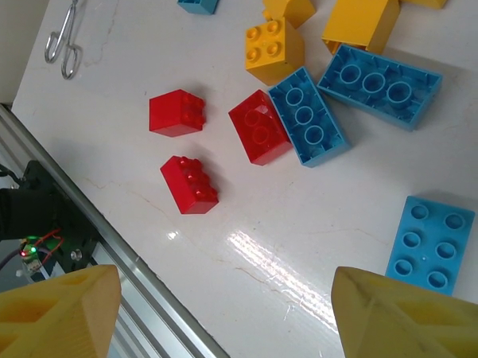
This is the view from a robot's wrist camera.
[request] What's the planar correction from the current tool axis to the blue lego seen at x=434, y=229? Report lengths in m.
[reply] The gripper should go 0.114 meters right and 0.033 meters down.
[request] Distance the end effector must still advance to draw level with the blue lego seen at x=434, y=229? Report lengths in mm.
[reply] The blue lego seen at x=434, y=229 is 68 millimeters ahead.
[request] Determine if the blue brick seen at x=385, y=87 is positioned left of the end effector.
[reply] No
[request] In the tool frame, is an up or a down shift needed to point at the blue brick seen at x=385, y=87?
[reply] Go up.
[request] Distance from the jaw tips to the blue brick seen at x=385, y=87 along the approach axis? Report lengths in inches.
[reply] About 4.9 inches, forward only.
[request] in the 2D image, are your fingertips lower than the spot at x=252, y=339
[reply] No.
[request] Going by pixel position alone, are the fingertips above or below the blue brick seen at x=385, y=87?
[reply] In the picture, the fingertips are below the blue brick seen at x=385, y=87.
